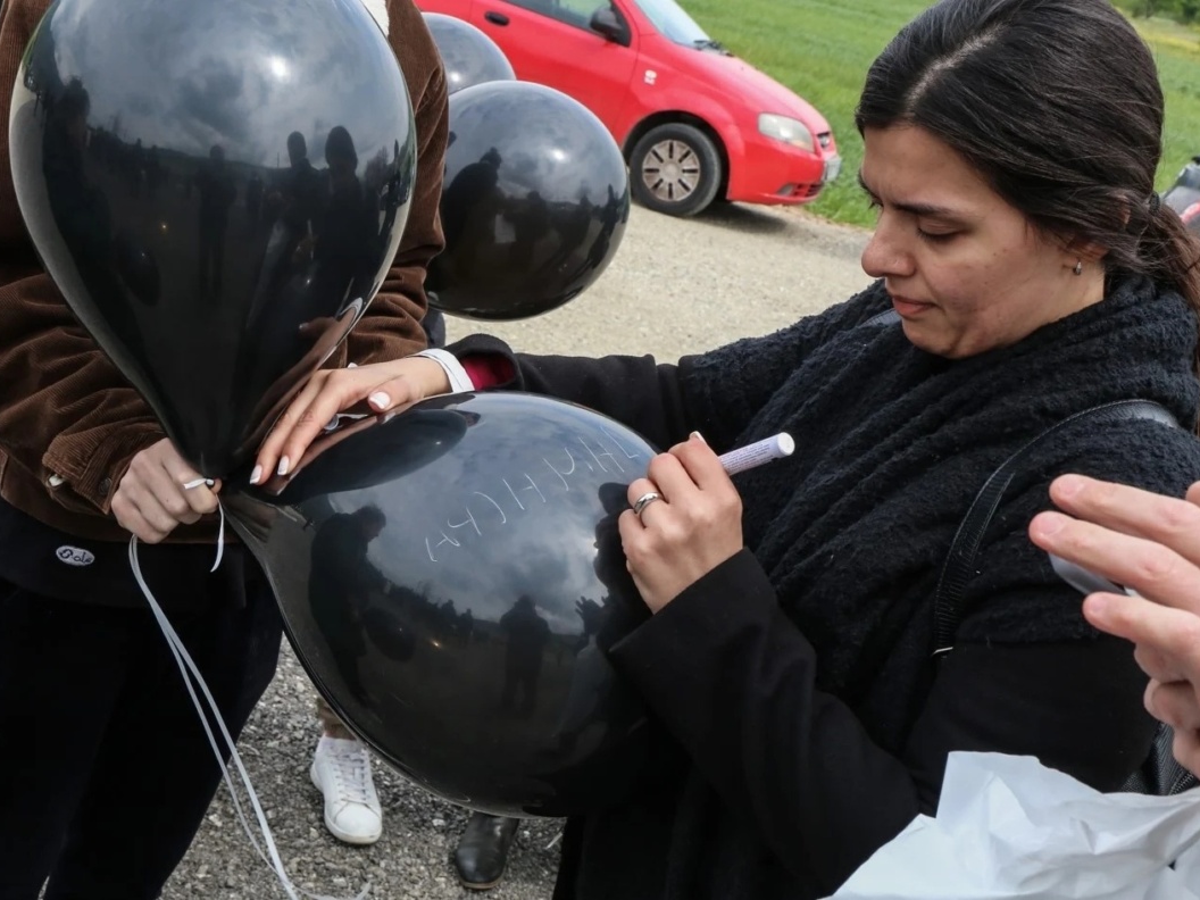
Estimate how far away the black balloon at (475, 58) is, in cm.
319.7
